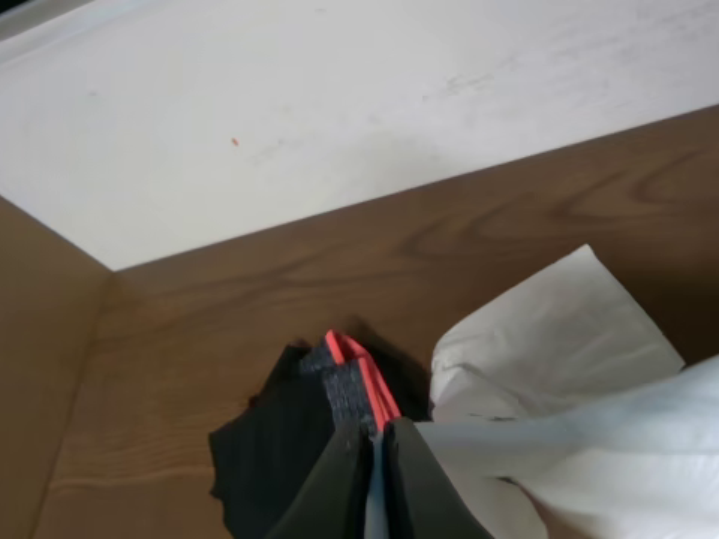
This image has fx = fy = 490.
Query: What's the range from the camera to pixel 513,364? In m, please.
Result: Close to 0.512 meters.
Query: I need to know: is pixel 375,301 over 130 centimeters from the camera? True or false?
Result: false
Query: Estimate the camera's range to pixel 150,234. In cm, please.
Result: About 77.5 centimeters from the camera.
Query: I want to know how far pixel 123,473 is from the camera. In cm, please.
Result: 62.5 centimeters.
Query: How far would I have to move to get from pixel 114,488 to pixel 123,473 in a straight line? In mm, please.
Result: Around 19 millimeters.
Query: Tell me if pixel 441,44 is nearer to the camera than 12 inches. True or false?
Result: false
